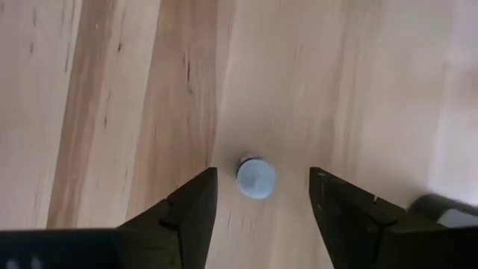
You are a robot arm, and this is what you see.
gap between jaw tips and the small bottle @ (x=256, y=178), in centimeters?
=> 0.6cm.
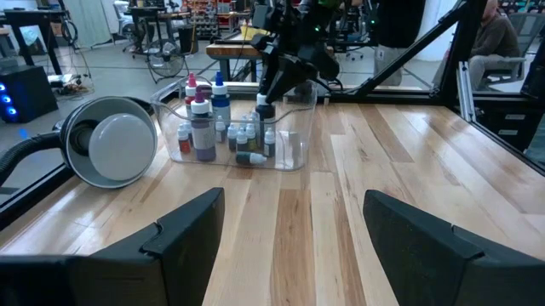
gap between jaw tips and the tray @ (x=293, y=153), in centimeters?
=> 31.9cm.
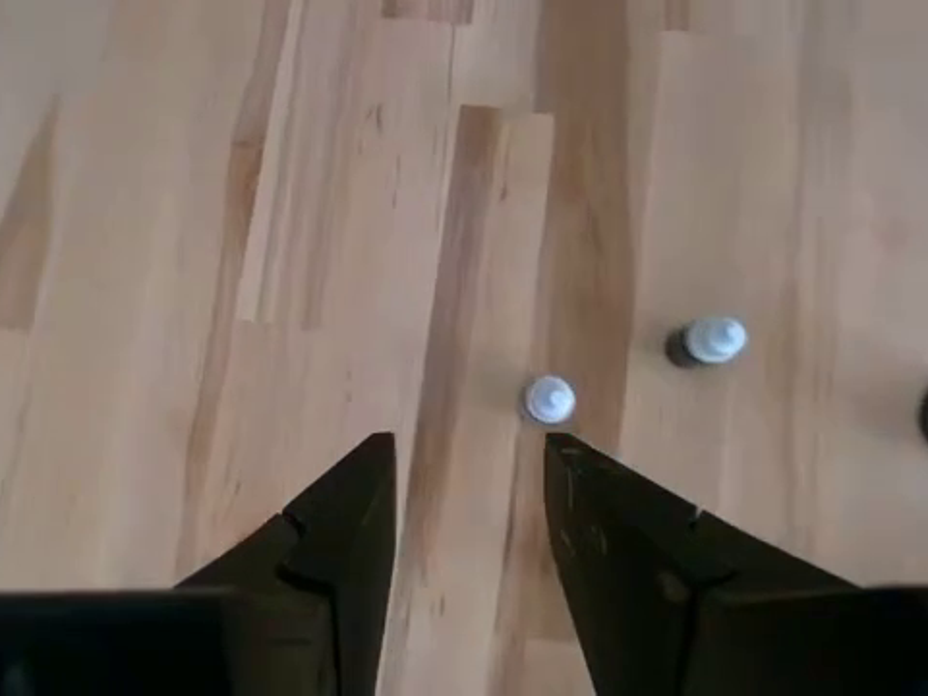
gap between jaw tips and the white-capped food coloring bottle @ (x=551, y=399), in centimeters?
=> 13.0cm.
